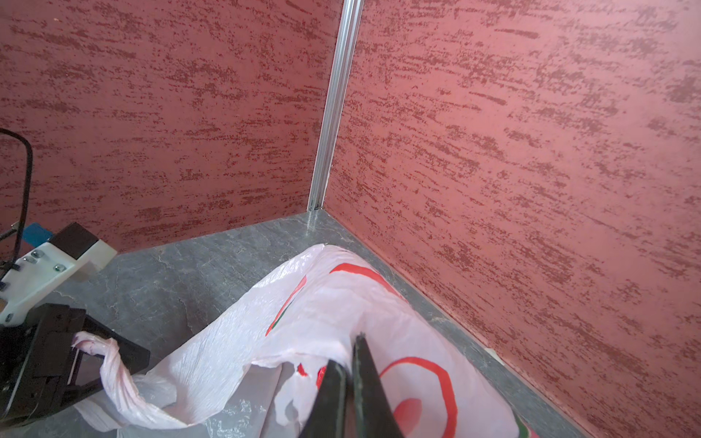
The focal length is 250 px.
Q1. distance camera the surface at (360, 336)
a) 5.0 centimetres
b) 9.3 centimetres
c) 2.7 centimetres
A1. b)

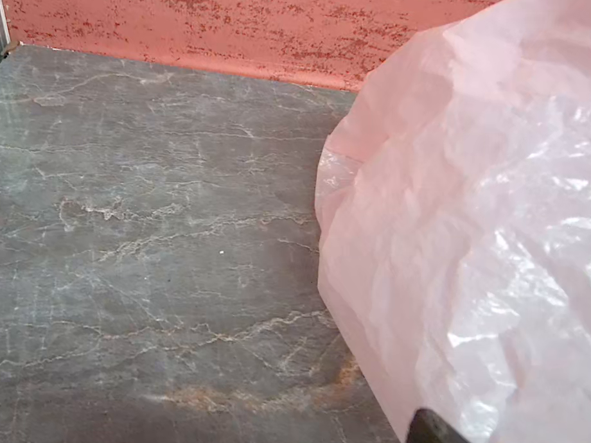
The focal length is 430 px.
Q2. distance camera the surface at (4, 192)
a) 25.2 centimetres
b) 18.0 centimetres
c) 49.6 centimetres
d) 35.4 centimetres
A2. a)

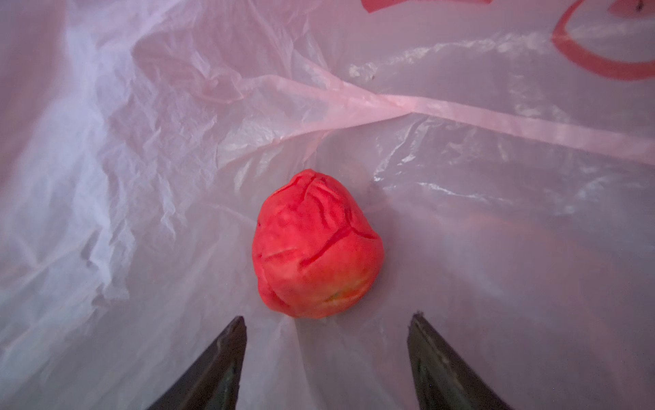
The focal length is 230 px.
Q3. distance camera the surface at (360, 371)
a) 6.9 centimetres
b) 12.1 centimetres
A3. b)

